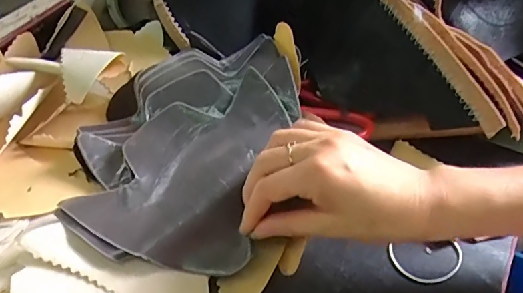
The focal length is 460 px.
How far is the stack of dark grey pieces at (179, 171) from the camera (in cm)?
39.2
